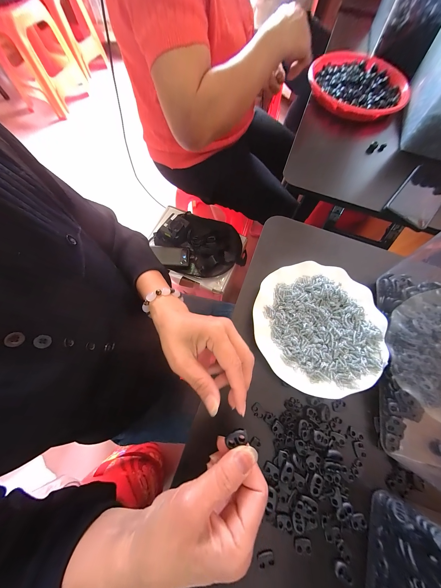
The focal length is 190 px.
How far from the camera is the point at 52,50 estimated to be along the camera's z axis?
1.497 metres

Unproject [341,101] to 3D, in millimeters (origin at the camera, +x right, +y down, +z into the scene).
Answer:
(284, -452, 449)

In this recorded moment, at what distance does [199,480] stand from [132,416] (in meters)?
0.262

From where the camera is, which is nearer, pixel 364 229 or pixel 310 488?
pixel 310 488

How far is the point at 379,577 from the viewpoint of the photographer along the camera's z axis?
192mm

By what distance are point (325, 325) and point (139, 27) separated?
22.95 inches

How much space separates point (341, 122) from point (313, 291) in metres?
0.490

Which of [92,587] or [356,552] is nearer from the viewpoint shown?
[92,587]

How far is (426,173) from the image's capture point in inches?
17.56

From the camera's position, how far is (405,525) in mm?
186

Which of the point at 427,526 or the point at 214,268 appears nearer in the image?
the point at 427,526

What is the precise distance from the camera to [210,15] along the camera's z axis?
361 mm

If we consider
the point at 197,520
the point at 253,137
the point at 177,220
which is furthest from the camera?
the point at 253,137

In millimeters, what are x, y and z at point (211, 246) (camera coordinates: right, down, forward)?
(-31, -156, 628)

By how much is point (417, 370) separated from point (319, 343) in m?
0.114

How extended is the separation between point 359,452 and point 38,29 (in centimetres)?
289.8

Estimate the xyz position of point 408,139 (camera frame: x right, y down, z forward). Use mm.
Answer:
(406, -334, 415)

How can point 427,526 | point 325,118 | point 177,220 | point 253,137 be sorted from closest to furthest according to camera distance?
point 427,526 → point 325,118 → point 177,220 → point 253,137

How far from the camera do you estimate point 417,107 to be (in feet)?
1.373

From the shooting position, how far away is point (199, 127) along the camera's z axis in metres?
0.383

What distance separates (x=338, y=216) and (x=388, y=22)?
0.487 metres

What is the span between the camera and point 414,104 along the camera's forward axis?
439 millimetres

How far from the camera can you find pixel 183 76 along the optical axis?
1.093 ft
